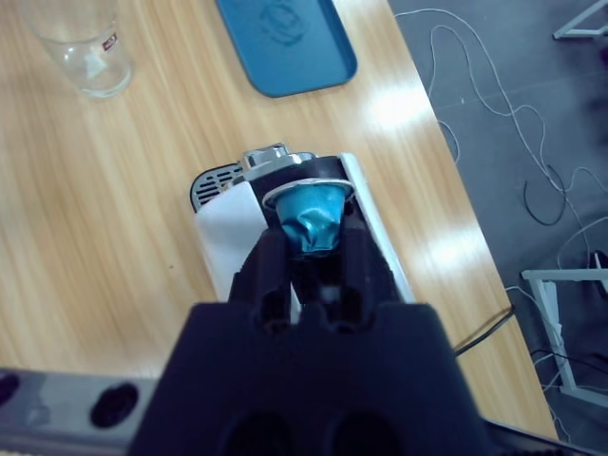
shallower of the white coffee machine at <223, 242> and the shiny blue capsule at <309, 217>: the shiny blue capsule
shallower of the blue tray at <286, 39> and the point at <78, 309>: the point at <78, 309>
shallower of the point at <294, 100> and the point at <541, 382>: the point at <294, 100>
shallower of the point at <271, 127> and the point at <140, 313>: the point at <140, 313>
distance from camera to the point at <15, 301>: 25.3 centimetres
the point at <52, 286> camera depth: 26.5 centimetres
